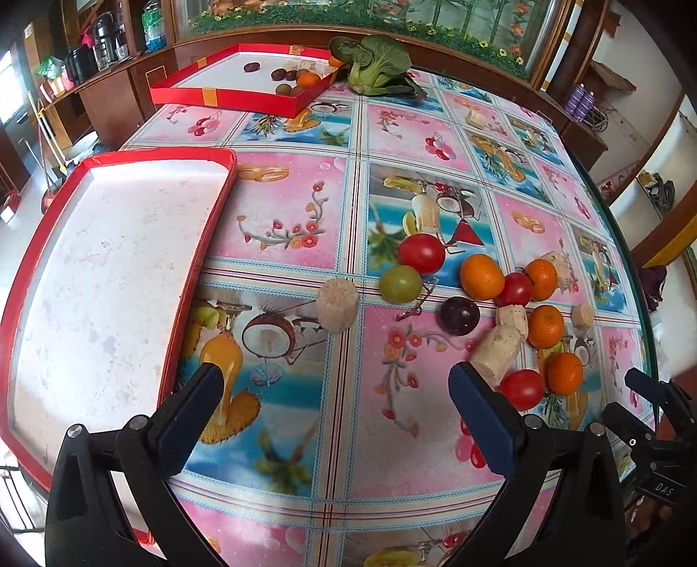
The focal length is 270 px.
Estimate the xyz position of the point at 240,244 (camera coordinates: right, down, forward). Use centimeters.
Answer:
(-7.0, -3.1, 19.0)

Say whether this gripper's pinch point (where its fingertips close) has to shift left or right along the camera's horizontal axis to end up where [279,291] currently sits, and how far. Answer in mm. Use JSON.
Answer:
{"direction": "left", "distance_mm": 36}

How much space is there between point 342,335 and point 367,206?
113 mm

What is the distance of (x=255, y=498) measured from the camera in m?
0.11

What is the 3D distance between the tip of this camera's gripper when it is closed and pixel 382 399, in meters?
0.05

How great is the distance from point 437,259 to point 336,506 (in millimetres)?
169

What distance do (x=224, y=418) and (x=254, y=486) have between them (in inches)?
1.79

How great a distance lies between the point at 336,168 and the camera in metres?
0.23

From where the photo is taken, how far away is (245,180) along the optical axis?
221 millimetres

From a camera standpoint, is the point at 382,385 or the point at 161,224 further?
the point at 161,224

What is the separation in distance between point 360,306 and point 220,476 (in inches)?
5.58

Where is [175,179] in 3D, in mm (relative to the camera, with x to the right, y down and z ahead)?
(-151, -101, 207)

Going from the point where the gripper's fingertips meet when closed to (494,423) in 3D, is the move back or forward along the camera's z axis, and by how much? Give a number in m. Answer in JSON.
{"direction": "back", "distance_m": 0.066}

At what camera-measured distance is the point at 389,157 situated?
251 millimetres

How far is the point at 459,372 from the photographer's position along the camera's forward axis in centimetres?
9.7

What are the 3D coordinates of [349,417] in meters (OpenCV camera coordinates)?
(0.009, 0.077, 0.144)

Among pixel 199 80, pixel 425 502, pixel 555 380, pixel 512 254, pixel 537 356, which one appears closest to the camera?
pixel 425 502

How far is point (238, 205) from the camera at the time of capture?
0.679 ft

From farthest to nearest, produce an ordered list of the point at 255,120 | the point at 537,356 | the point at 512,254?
the point at 255,120, the point at 512,254, the point at 537,356

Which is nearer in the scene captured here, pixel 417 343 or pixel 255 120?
pixel 417 343

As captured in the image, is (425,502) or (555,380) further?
(555,380)

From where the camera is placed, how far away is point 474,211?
0.23 m

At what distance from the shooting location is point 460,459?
0.13 m

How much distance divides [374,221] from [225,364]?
0.503ft

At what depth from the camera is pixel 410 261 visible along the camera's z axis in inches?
6.85

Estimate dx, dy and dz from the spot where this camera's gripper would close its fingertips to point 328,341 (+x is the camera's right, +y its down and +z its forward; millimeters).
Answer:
(-4, -1, 33)

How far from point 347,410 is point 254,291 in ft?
0.32
